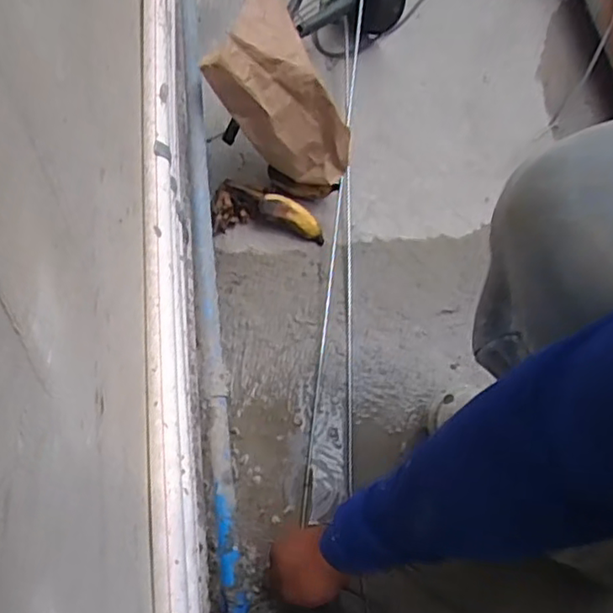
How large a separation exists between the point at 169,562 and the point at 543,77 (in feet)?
2.92

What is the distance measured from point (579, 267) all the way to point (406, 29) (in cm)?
74.3

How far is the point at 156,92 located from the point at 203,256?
16.9 centimetres

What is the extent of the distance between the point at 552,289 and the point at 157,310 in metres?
0.30

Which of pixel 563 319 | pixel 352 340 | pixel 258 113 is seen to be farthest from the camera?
pixel 352 340

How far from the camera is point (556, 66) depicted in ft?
3.27

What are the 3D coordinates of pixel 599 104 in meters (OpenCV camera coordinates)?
(0.426, -0.292, 0.986)

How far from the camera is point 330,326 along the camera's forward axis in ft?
2.65

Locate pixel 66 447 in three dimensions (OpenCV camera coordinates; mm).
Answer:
(-98, 58, 235)

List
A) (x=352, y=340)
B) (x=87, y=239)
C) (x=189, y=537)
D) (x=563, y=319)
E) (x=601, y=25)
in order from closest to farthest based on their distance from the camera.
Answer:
(x=87, y=239) < (x=563, y=319) < (x=189, y=537) < (x=352, y=340) < (x=601, y=25)

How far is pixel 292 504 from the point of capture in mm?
712

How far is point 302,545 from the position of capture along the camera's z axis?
0.57 meters

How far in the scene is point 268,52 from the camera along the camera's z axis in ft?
2.28

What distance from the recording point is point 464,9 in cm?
104.7

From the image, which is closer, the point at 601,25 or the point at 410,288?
the point at 410,288

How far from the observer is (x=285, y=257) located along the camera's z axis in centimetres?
84.7

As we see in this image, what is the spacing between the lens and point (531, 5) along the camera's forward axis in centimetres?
106.4

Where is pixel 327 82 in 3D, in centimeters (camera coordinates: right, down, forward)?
(2.6, -33.9, 98.2)

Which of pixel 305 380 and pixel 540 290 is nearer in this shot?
pixel 540 290

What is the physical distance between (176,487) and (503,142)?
2.396ft

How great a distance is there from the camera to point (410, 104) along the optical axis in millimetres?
958

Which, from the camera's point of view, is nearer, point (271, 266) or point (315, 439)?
point (315, 439)

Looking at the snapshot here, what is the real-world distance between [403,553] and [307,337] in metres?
0.36
